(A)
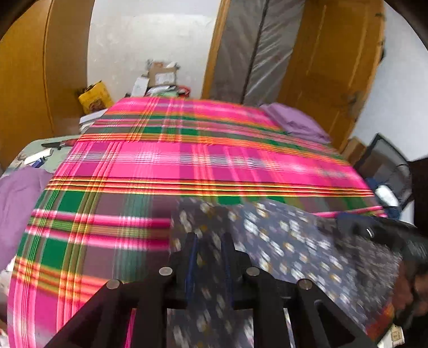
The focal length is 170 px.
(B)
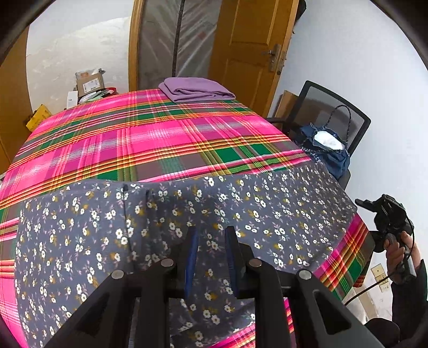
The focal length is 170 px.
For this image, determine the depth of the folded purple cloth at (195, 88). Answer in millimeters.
Maybe 444 millimeters.
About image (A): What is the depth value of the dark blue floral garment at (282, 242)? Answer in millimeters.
That's 158 millimeters.
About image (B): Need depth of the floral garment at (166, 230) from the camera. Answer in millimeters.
The floral garment at (166, 230) sits about 162 millimeters away.
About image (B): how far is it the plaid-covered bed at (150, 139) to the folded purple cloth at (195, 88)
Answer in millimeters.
Approximately 281 millimeters.
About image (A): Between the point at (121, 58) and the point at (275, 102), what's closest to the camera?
The point at (121, 58).
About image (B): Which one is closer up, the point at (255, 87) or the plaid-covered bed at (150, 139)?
It looks like the plaid-covered bed at (150, 139) is nearer.
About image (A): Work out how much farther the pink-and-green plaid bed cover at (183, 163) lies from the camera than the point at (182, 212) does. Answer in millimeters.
107 millimeters farther.
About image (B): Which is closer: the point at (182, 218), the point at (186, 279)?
The point at (186, 279), I think.
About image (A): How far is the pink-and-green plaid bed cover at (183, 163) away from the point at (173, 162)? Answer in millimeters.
Somewhere around 17 millimeters.
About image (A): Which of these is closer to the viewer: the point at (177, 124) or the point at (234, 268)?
The point at (234, 268) is nearer.
